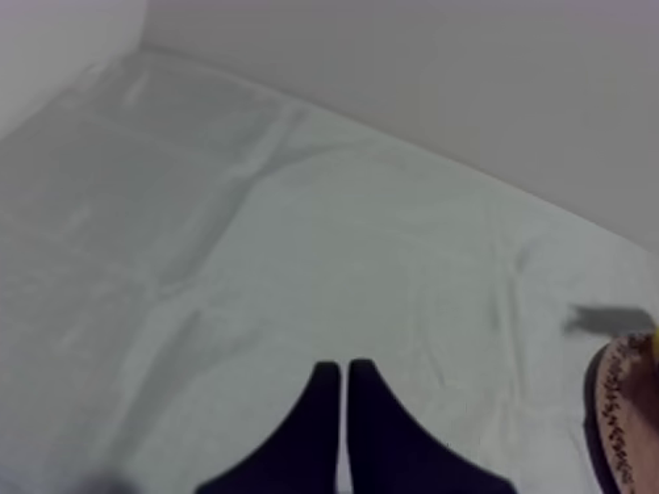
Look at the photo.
Question: Can you see whether point (x=408, y=53) or point (x=437, y=411) is farther from the camera? Answer in a sentence.
Answer: Comparing point (x=437, y=411) and point (x=408, y=53), the more distant object is point (x=408, y=53).

Question: What's the z-distance of point (x=13, y=312) from the camera? Answer in a sentence.
Answer: The estimated depth of point (x=13, y=312) from the camera is 29.8cm.

Question: Check whether the distance from the camera to point (x=495, y=369) is below 53cm. Write 1 for yes and 0 for no.
Answer: 1

Question: If I'm looking through this camera, how far away is point (x=579, y=380)? Answer in a sentence.
Answer: In camera coordinates, point (x=579, y=380) has a depth of 41.0cm.

Question: How far is point (x=225, y=344) from me, looking through this camera? Answer in a sentence.
Answer: Point (x=225, y=344) has a depth from the camera of 33.5cm.

Question: Judging from the image, how far is point (x=408, y=53) from point (x=454, y=293)? Answer in a sentence.
Answer: The direct distance between point (x=408, y=53) and point (x=454, y=293) works out to 32.7cm.

